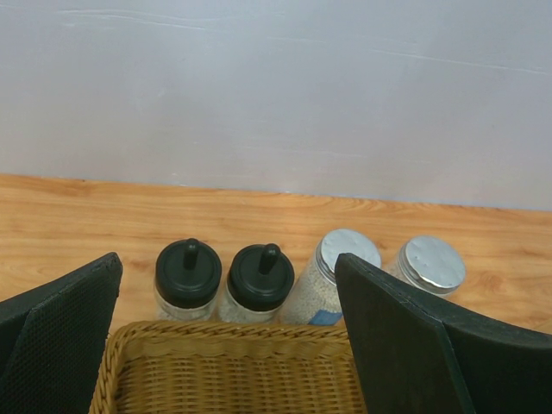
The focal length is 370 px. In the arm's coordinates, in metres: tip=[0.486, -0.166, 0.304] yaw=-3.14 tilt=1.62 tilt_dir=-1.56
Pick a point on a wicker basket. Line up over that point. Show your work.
Wicker basket: pixel (199, 366)
Going straight down, the gripper lands: below the image
Error right in the image ~ 0.007 m
Error up in the image ~ 0.053 m
Image right, in the arm's axes = (cos(yaw), sin(yaw)) = (cos(-3.14), sin(-3.14)) = (-1.000, -0.002)
Image up, in the arm's axes = (-sin(yaw), cos(yaw)) = (0.002, -1.000)
Move = error right * image right + error up * image up = 0.007 * (-1.000, -0.002) + 0.053 * (0.002, -1.000) = (-0.007, -0.053) m
Goal = tip + move = (0.486, -0.166) + (-0.007, -0.053) = (0.479, -0.219) m
Length of the move = sqrt((-0.007)**2 + (-0.053)**2) = 0.053 m
Lined up before moving (within 0.02 m)? 0.053 >= 0.02, so no
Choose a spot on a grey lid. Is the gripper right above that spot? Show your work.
Grey lid: pixel (343, 241)
Going straight down, the gripper lands: below the image
Error right in the image ~ 0.120 m
Error up in the image ~ 0.123 m
Image right, in the arm's axes = (cos(yaw), sin(yaw)) = (cos(-3.14), sin(-3.14)) = (-1.000, -0.002)
Image up, in the arm's axes = (-sin(yaw), cos(yaw)) = (0.002, -1.000)
Move = error right * image right + error up * image up = 0.120 * (-1.000, -0.002) + 0.123 * (0.002, -1.000) = (-0.120, -0.123) m
Goal = tip + move = (0.486, -0.166) + (-0.120, -0.123) = (0.366, -0.289) m
Length of the move = sqrt((-0.120)**2 + (-0.123)**2) = 0.172 m
Lined up (within 0.02 m)? 0.172 >= 0.02, so no
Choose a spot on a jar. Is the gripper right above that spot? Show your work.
Jar: pixel (428, 265)
Going straight down, the gripper lands: below the image
Error right in the image ~ 0.197 m
Error up in the image ~ 0.107 m
Image right, in the arm's axes = (cos(yaw), sin(yaw)) = (cos(-3.14), sin(-3.14)) = (-1.000, -0.002)
Image up, in the arm's axes = (-sin(yaw), cos(yaw)) = (0.002, -1.000)
Move = error right * image right + error up * image up = 0.197 * (-1.000, -0.002) + 0.107 * (0.002, -1.000) = (-0.197, -0.107) m
Goal = tip + move = (0.486, -0.166) + (-0.197, -0.107) = (0.289, -0.273) m
Length of the move = sqrt((-0.197)**2 + (-0.107)**2) = 0.224 m
Lined up (within 0.02 m)? 0.224 >= 0.02, so no
